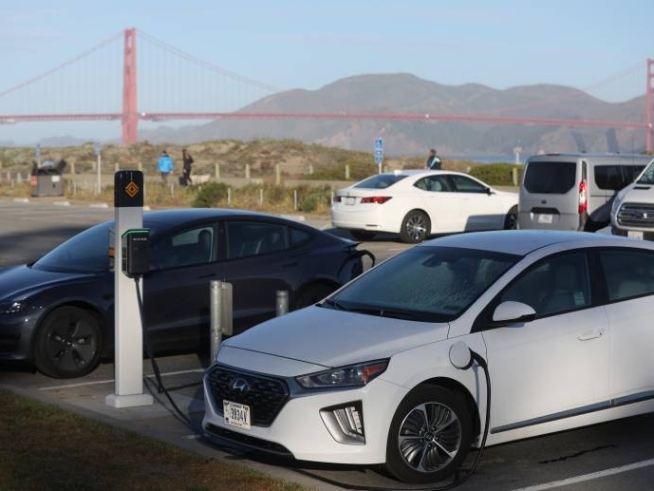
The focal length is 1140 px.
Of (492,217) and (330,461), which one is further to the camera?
(492,217)

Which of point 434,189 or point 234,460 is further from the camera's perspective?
point 434,189

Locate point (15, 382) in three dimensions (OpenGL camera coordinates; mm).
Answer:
(-2807, -1232, -10275)

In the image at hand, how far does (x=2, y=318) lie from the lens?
10.2 meters

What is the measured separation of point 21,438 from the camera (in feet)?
25.8

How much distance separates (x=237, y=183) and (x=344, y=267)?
40810 mm

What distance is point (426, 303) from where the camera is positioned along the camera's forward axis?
7.66 metres

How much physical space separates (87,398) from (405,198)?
49.6 ft

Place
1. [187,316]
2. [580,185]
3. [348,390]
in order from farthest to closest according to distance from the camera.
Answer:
[580,185], [187,316], [348,390]

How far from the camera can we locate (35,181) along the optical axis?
47312 millimetres

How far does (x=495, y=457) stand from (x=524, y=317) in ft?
3.56

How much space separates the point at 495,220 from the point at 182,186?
2314 centimetres

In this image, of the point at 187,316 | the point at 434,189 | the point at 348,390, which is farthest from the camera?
the point at 434,189

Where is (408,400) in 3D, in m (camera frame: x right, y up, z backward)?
(0.49, -0.93, -6.86)

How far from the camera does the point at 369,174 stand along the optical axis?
6396 cm

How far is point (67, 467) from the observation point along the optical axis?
7073 millimetres

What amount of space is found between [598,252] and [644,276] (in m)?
0.44

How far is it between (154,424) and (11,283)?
2898mm

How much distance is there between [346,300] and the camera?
26.7 ft

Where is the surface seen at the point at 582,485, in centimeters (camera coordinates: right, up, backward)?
(156, -146, -697)

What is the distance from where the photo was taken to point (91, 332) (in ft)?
34.5

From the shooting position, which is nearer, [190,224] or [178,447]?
[178,447]

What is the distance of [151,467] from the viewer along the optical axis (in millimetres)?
7128
